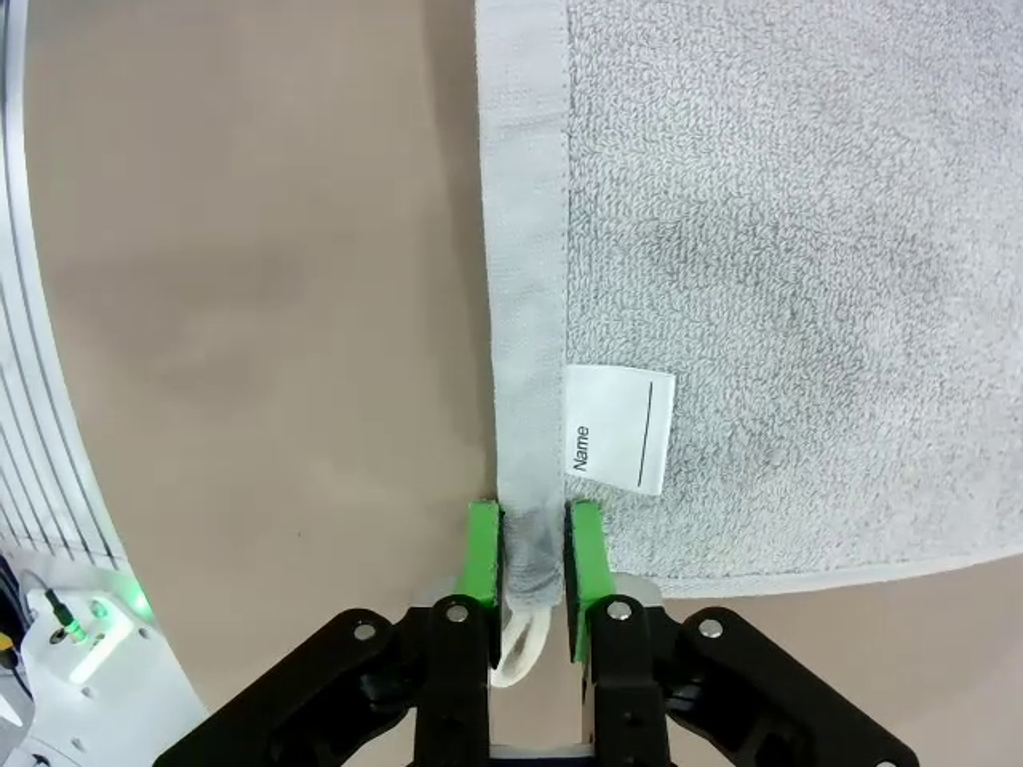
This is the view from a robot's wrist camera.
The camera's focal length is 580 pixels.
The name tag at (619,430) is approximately 0.026 meters in width.
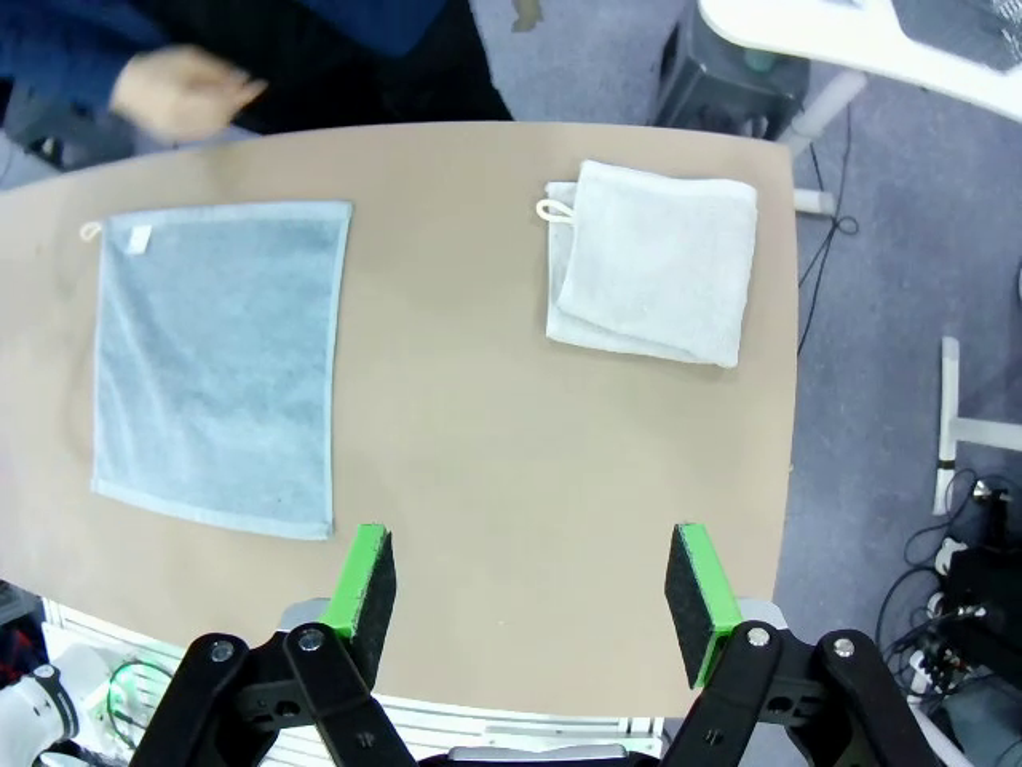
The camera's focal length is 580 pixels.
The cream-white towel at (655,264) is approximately 0.189 meters in width.
